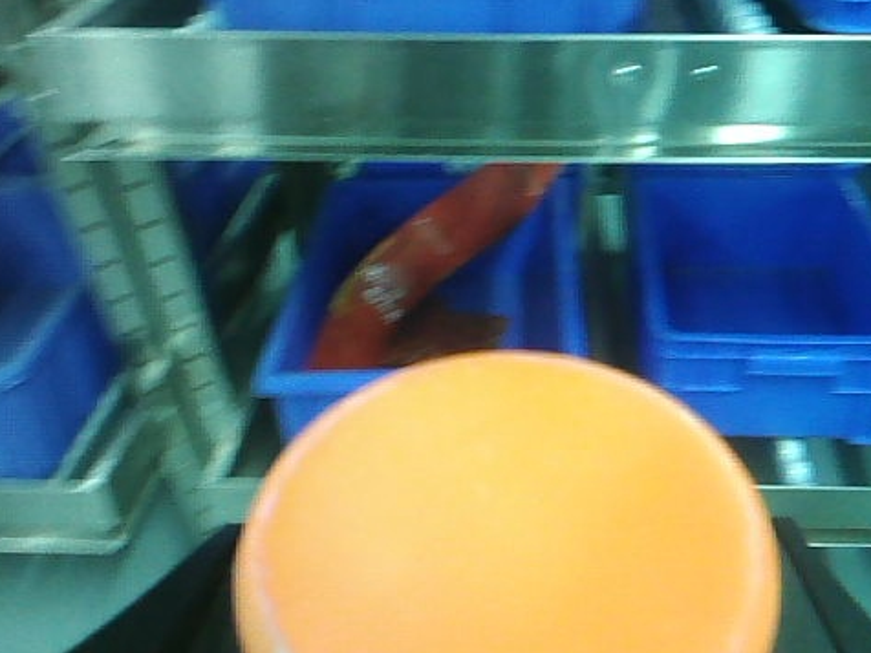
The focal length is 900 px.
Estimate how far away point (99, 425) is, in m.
1.141
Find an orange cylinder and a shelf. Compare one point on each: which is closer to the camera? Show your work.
Orange cylinder: pixel (504, 564), depth ≈ 8.0 cm
Shelf: pixel (478, 90), depth ≈ 67.2 cm
Depths: 8.0 < 67.2
Closer: orange cylinder
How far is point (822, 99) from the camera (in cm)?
68.6
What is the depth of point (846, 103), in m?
0.688
